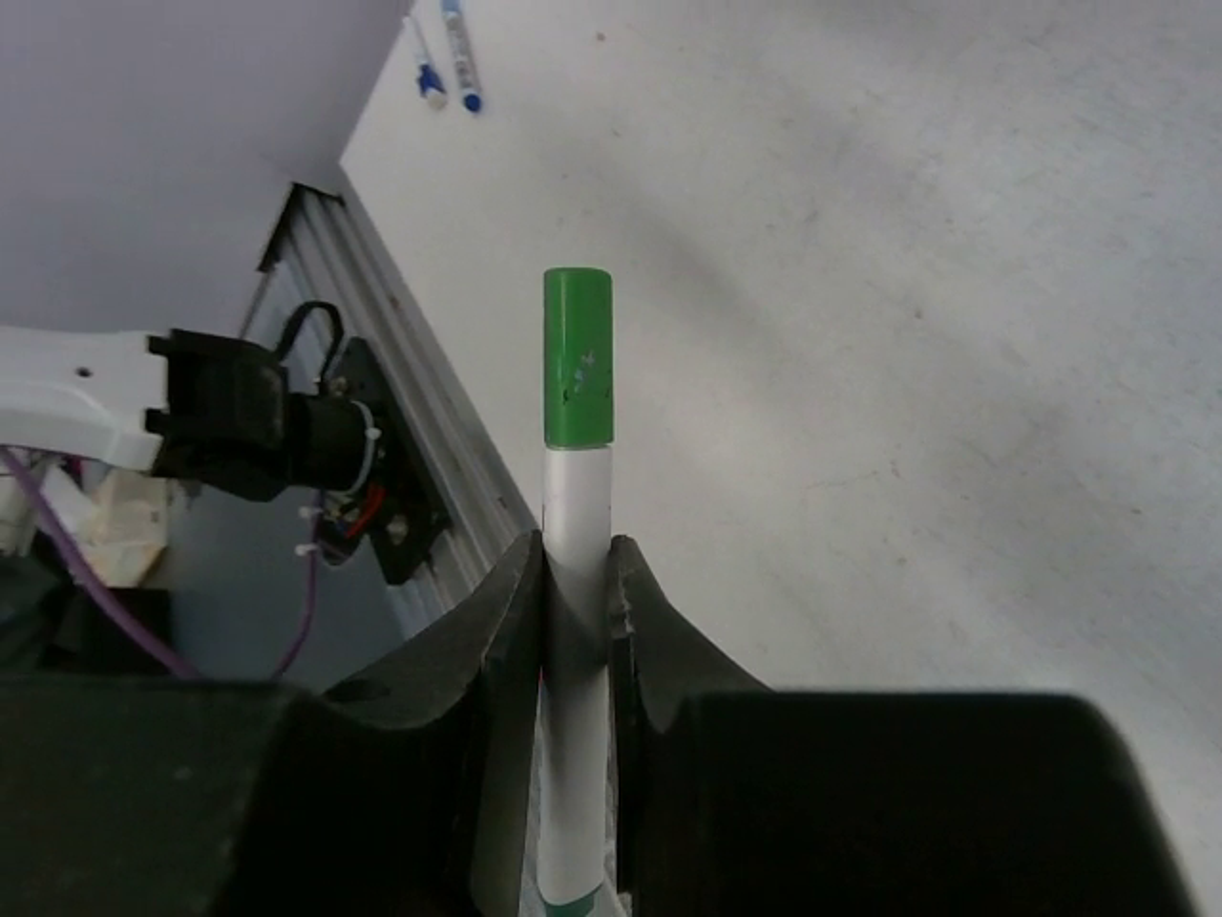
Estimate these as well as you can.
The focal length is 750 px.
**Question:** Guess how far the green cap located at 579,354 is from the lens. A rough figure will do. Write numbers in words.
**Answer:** thirteen centimetres

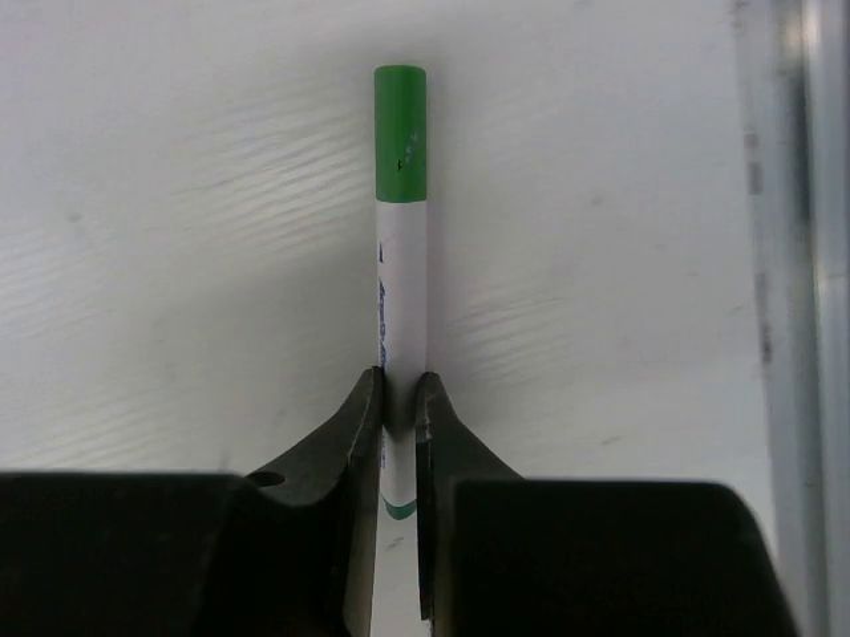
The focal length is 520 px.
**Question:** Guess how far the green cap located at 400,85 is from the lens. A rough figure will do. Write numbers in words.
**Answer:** twelve centimetres

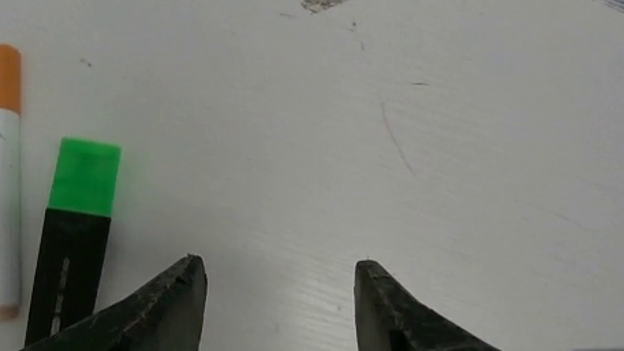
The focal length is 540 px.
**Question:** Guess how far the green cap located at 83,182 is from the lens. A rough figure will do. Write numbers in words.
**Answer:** twenty-three centimetres

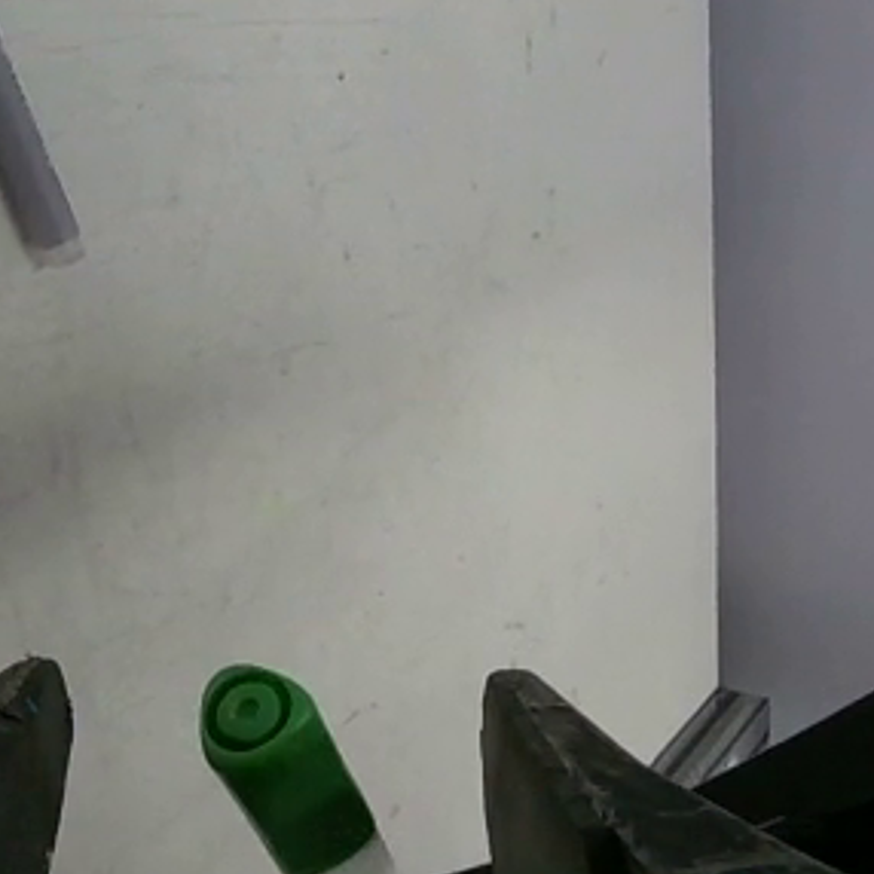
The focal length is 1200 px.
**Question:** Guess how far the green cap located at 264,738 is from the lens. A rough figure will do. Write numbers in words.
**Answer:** twelve centimetres

